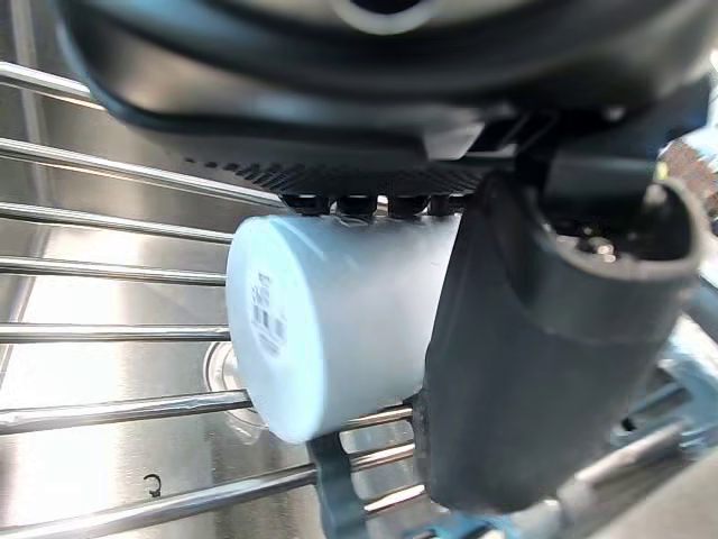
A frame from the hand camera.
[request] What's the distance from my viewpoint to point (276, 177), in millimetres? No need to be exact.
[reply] 71 mm.
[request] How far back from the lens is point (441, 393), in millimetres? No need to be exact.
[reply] 64 mm.
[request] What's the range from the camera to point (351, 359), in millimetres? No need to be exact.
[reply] 72 mm.
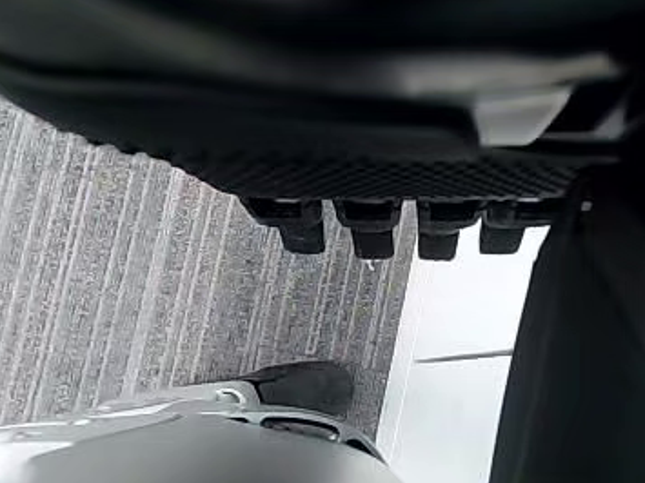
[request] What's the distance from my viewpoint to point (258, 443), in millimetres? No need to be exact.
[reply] 91 mm.
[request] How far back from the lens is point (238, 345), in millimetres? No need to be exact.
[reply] 617 mm.
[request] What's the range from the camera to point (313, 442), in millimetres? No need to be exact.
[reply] 94 mm.
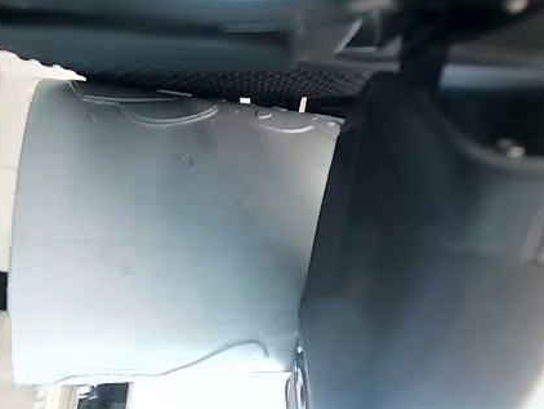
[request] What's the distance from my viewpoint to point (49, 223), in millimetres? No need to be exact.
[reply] 65 mm.
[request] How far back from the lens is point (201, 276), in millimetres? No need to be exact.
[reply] 70 mm.
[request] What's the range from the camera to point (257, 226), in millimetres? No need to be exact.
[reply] 73 mm.
